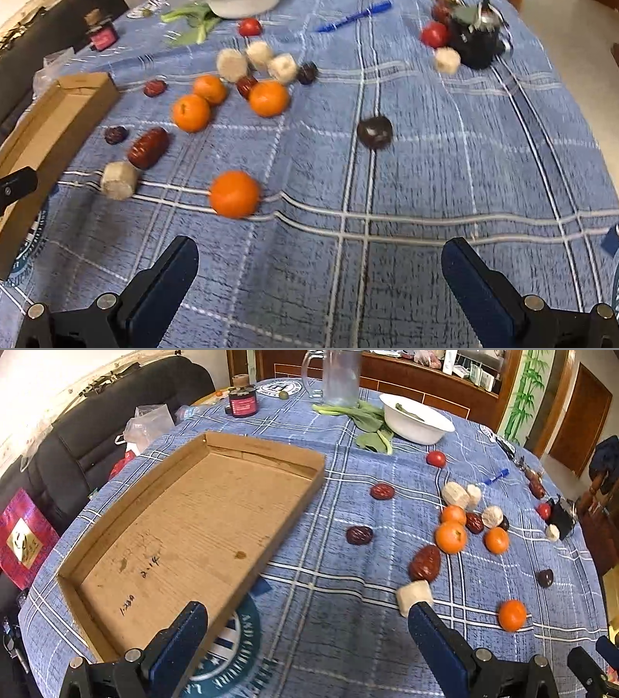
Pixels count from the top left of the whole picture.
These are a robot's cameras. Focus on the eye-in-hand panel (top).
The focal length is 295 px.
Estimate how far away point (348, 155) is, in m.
0.222
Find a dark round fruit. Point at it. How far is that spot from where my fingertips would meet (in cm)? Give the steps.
Where the fingertips would meet: at (321, 233), depth ≈ 12.9 cm
Dark round fruit: at (374, 133), depth ≈ 21.4 cm
Forward = object depth − fingertip depth = 21.4 − 12.9 = 8.5 cm
Right of the fingertips ≈ 4.0 cm
Down from the fingertips ≈ -5.1 cm
Total distance = √(forward² + right² + down²) = √(8.5² + 4.0² + (-5.1)²) = 10.7 cm
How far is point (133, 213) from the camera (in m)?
0.208
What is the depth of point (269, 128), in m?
0.252
